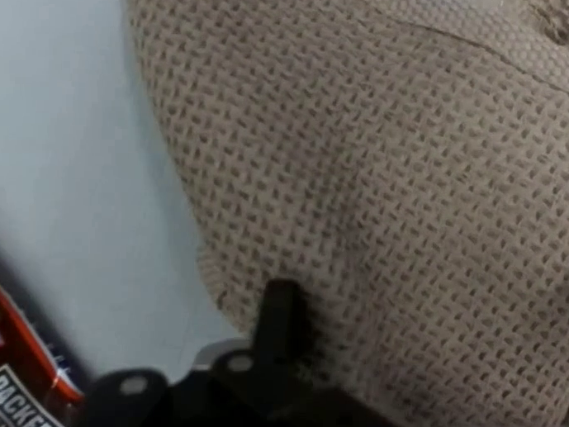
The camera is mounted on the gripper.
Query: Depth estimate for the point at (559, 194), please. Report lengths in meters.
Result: Around 0.151m.
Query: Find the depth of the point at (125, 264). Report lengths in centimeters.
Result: It's 19.6cm away.
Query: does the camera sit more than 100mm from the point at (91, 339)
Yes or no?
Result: yes
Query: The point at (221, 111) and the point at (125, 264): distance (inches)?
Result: Best guess: 2.4in.
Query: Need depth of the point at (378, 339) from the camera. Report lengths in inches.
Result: The depth is 6.2in.
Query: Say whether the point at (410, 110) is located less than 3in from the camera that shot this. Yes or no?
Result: no
